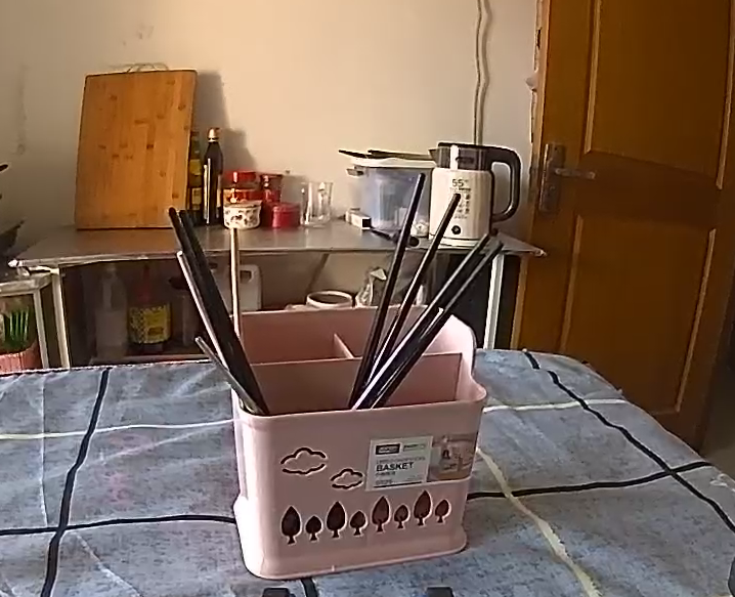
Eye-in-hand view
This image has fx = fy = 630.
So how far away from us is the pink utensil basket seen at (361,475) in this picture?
14.0 in
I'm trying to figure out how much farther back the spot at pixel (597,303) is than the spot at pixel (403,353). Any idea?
53.2 in
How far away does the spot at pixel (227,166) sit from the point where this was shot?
67.6 in
